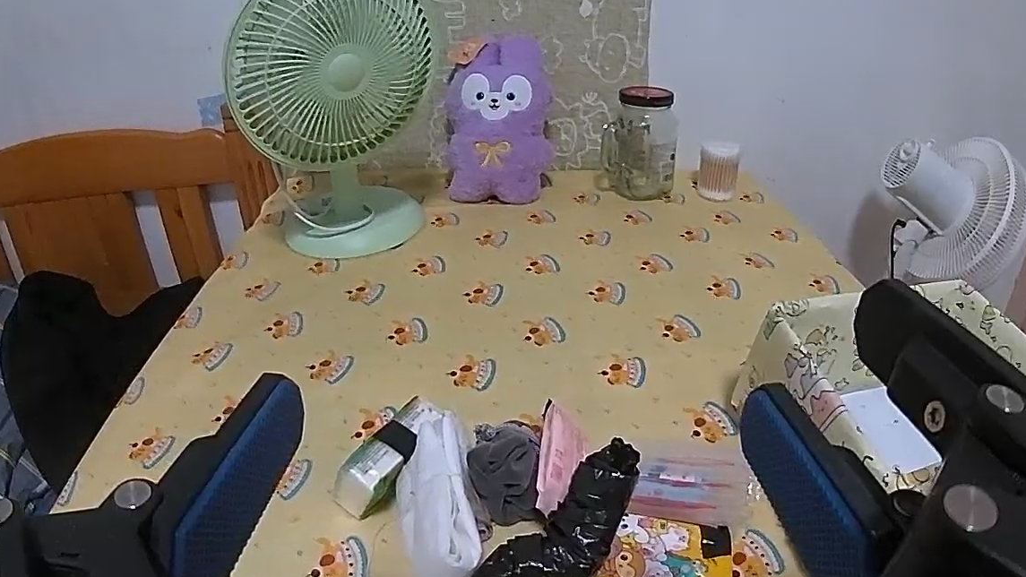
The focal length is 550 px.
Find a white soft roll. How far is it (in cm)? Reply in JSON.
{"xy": [435, 509], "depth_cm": 23.5}
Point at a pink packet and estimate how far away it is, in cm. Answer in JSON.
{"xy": [564, 444], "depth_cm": 31.5}
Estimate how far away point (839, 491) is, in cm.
7.0
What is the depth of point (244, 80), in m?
0.448
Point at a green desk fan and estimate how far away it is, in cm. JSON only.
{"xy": [331, 48], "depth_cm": 46.5}
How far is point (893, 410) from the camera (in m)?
0.333
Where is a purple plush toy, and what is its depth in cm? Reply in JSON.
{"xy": [500, 97], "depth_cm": 69.6}
